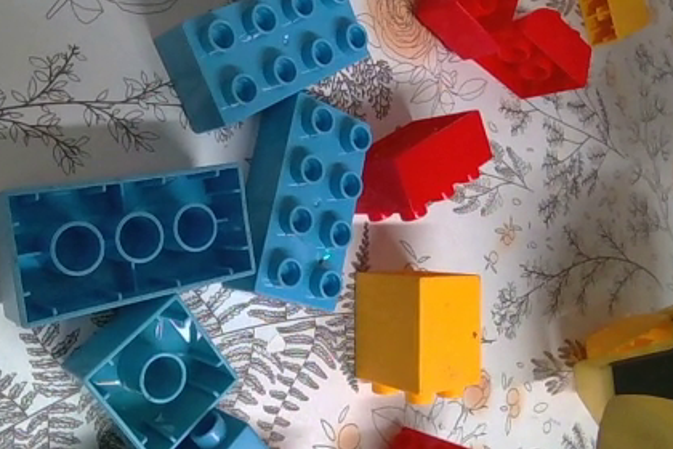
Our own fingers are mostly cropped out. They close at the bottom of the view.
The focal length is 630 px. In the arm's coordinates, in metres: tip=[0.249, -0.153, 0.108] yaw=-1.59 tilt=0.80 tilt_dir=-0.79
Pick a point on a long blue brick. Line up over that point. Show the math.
Long blue brick: at (236, 58)
Where the gripper would land: (105, 361)
Gap right in the image ~ 0.036 m
Gap up in the image ~ 0.083 m
Image right, in the arm's axes = (cos(yaw), sin(yaw)) = (cos(-1.59), sin(-1.59)) = (-0.019, -1.000)
Image up, in the arm's axes = (-sin(yaw), cos(yaw)) = (1.000, -0.019)
Move = gap right * image right + gap up * image up = 0.036 * (-0.019, -1.000) + 0.083 * (1.000, -0.019) = (0.082, -0.038) m
Goal = tip + move = (0.249, -0.153) + (0.082, -0.038) = (0.331, -0.191) m
Distance to move = sqrt(0.082**2 + (-0.038)**2) = 0.090 m
Lined up already (within 0.02 m)? 0.090 >= 0.02, so no
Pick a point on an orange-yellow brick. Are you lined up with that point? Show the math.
Orange-yellow brick: at (419, 318)
Where the gripper would land: (105, 361)
Gap right in the image ~ 0.100 m
Gap up in the image ~ 0.005 m
Image right, in the arm's axes = (cos(yaw), sin(yaw)) = (cos(-1.59), sin(-1.59)) = (-0.019, -1.000)
Image up, in the arm's axes = (-sin(yaw), cos(yaw)) = (1.000, -0.019)
Move = gap right * image right + gap up * image up = 0.100 * (-0.019, -1.000) + 0.005 * (1.000, -0.019) = (0.003, -0.100) m
Goal = tip + move = (0.249, -0.153) + (0.003, -0.100) = (0.252, -0.253) m
Distance to move = sqrt(0.003**2 + (-0.100)**2) = 0.100 m
Lined up (within 0.02 m)? 0.100 >= 0.02, so no
